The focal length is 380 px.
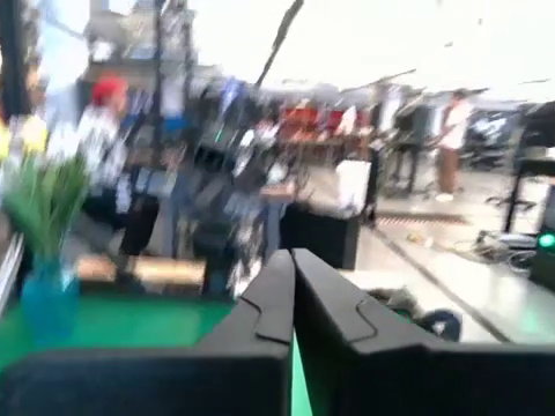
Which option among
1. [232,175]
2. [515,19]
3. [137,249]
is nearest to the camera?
[232,175]

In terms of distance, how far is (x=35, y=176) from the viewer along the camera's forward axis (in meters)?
0.489

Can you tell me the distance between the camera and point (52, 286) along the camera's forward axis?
1.780ft

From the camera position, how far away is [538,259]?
123.99 inches

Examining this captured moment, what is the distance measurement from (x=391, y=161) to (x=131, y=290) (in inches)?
176.38

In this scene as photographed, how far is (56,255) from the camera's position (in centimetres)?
54.8

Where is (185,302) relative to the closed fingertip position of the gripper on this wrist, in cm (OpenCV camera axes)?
(-17.5, 15.8, 57.8)

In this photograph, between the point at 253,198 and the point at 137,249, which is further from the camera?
the point at 137,249

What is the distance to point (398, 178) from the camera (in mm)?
4822

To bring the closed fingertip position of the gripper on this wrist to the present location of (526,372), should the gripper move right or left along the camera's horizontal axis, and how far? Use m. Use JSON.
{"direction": "right", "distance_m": 0.021}

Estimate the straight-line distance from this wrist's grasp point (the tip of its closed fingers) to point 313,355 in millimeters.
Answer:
33

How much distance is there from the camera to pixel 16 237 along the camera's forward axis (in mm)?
655

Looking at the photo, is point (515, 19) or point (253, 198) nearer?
point (253, 198)

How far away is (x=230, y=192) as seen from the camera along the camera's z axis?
517 millimetres

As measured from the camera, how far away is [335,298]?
75 mm

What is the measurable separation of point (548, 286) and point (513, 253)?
525 millimetres

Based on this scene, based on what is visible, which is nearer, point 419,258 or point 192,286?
point 192,286

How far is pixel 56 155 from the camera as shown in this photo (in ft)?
1.620

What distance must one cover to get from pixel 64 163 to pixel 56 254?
0.485ft

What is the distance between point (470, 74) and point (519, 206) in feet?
5.288

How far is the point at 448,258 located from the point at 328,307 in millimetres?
3825

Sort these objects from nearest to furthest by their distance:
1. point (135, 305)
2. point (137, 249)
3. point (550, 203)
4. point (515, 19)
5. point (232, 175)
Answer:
point (232, 175), point (135, 305), point (137, 249), point (550, 203), point (515, 19)

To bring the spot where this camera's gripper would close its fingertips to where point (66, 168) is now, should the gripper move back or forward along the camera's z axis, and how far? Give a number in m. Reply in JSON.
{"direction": "forward", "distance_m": 0.395}

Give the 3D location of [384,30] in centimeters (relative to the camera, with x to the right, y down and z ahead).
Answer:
(121.3, -203.3, 434.8)

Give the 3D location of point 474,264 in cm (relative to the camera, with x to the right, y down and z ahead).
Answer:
(175.2, 50.0, 347.8)

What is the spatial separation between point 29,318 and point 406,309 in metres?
0.645

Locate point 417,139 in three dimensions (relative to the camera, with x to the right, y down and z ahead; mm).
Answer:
(1687, -835, 4655)
